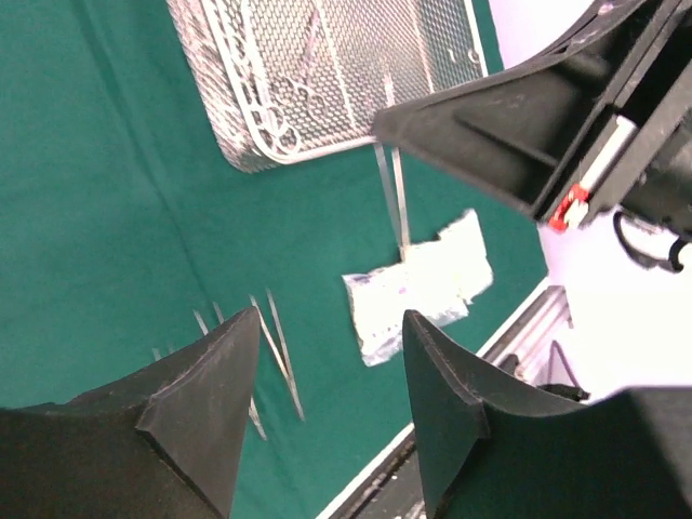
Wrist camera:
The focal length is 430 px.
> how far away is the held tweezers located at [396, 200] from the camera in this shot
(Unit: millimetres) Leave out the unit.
503
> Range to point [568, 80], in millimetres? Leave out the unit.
176
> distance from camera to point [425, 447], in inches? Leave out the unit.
4.2
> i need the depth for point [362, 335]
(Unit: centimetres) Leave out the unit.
45.7
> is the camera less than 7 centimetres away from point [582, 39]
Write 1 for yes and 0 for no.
0
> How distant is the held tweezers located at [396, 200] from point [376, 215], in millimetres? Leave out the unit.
39
